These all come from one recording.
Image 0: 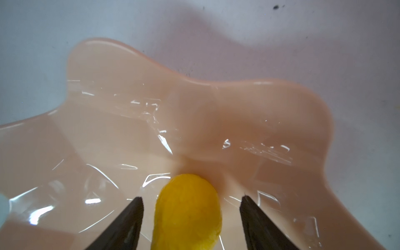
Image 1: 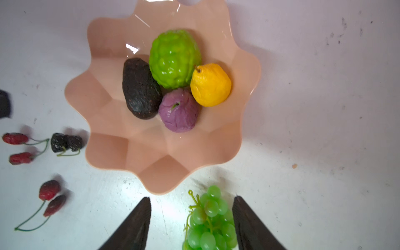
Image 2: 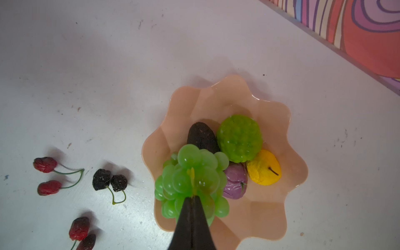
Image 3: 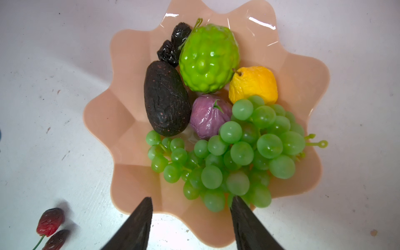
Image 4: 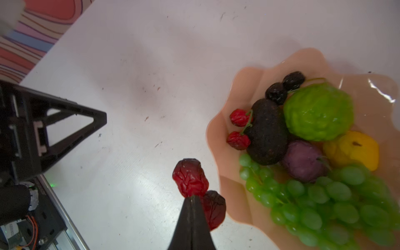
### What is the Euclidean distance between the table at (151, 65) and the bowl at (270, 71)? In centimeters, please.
23.2cm.

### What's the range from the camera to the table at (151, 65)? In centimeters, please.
30.6cm.

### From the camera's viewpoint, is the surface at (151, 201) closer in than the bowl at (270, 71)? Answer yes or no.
No.

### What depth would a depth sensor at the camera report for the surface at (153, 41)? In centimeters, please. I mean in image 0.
12.4cm.

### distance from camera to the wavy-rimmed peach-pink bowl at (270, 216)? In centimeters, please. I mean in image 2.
22.2cm.

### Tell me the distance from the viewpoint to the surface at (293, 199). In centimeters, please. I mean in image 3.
17.6cm.

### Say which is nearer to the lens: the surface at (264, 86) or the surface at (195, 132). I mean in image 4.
The surface at (264, 86).

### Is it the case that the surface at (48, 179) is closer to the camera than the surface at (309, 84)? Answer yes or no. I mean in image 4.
No.

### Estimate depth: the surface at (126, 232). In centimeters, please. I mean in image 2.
24.7cm.

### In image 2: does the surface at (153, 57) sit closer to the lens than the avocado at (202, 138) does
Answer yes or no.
No.

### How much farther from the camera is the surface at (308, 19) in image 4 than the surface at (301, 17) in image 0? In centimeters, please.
16.1cm.

